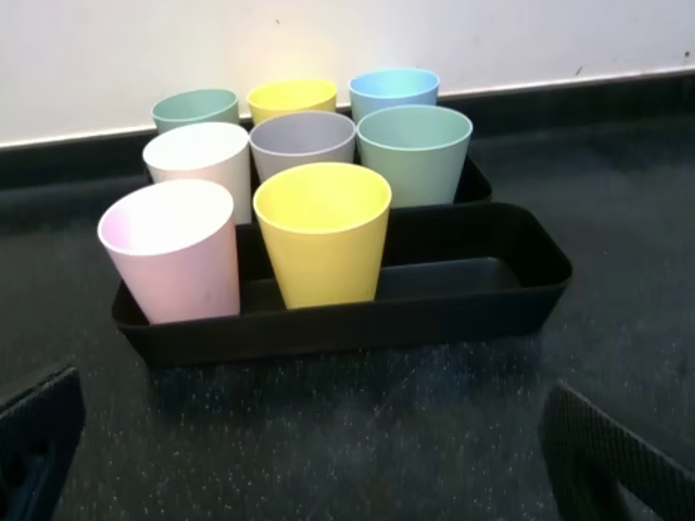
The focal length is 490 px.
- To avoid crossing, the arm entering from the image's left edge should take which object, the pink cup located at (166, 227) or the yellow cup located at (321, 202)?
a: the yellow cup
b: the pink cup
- b
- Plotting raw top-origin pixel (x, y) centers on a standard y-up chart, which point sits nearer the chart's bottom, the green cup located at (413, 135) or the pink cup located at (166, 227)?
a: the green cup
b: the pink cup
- a
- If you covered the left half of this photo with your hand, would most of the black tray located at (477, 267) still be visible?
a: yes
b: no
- a
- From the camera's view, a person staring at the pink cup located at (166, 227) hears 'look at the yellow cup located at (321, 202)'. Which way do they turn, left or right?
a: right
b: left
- a
